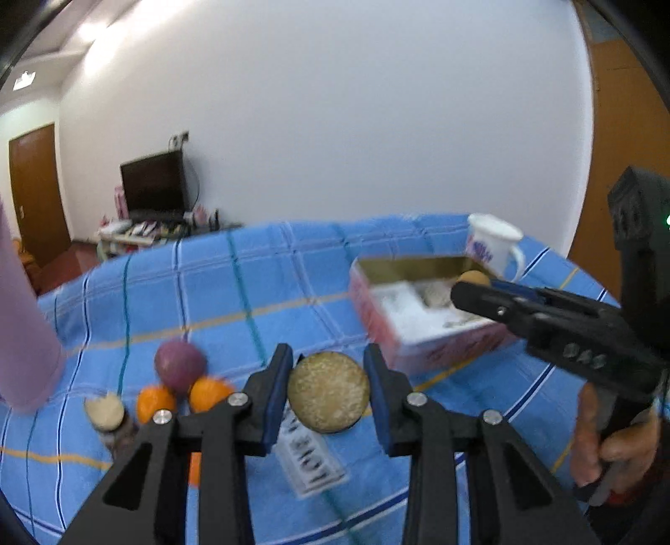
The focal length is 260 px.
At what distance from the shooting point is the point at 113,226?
154.3cm

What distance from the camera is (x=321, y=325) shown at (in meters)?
0.280

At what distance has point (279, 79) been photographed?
3.376ft

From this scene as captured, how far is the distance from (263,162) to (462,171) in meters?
1.077

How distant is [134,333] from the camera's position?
236 millimetres

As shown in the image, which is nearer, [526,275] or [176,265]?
[176,265]

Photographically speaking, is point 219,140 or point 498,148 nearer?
point 498,148

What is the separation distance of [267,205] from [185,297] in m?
1.276

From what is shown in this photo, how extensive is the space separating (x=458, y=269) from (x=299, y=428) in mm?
328

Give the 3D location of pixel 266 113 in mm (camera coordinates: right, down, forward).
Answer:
(-340, -956, 1152)

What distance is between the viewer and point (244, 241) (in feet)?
1.082

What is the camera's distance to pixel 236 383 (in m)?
0.209

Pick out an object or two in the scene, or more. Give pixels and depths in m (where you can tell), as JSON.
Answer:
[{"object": "purple fruit", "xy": [179, 365], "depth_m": 0.171}, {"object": "printed label", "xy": [312, 453], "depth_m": 0.158}, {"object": "cut brown fruit", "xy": [105, 413]}, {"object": "box", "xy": [419, 348], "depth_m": 0.199}, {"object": "white mug", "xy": [494, 245], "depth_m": 0.322}, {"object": "blue checked cloth", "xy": [251, 294], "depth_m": 0.302}]

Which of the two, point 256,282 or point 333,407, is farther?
point 256,282

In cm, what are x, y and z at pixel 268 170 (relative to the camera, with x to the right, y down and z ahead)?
(-34.2, -66.3, 132.6)

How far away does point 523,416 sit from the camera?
166 mm

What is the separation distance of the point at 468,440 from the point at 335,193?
4.456 feet

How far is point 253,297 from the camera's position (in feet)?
0.986
